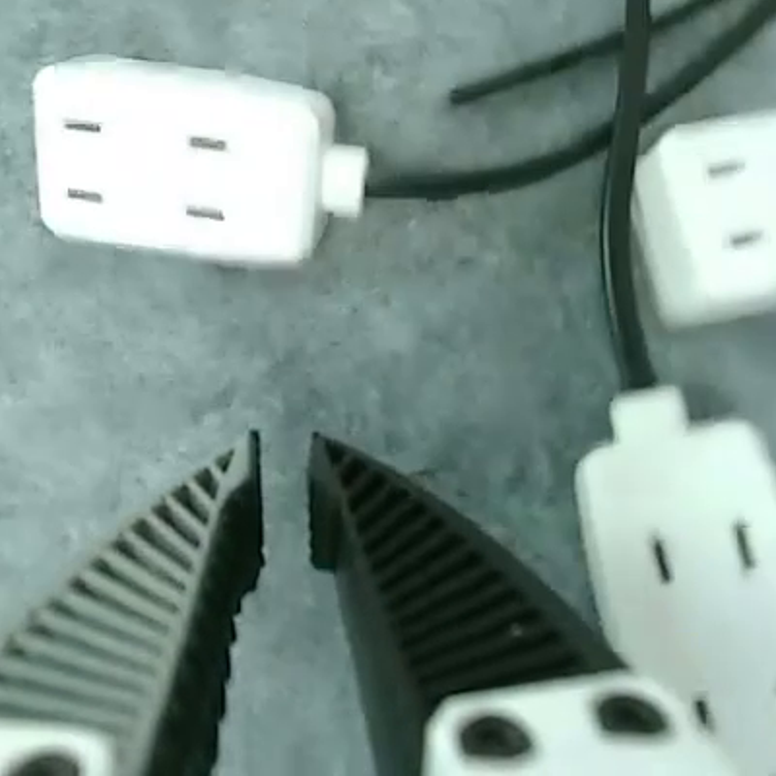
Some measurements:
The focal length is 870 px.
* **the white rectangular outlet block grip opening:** 0.032 m
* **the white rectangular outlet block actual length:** 0.057 m
